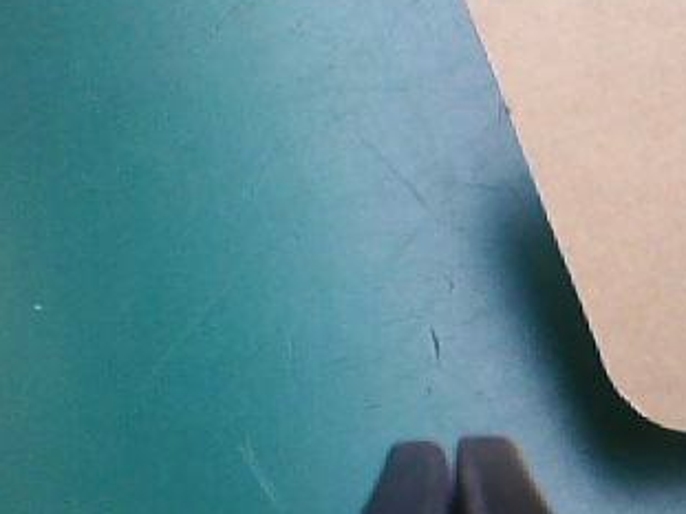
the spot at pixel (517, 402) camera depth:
27 centimetres.
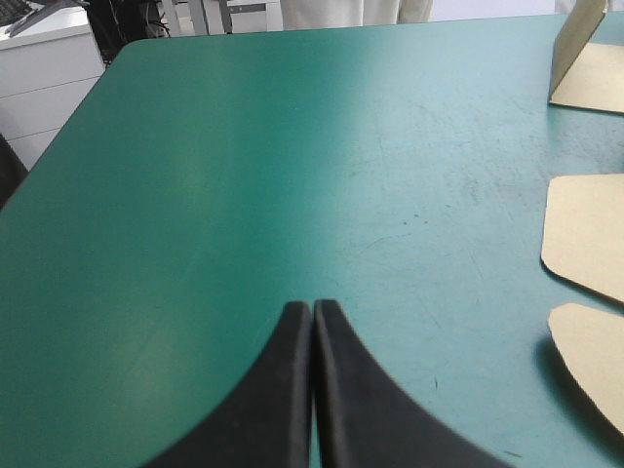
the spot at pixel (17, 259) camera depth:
38 centimetres.
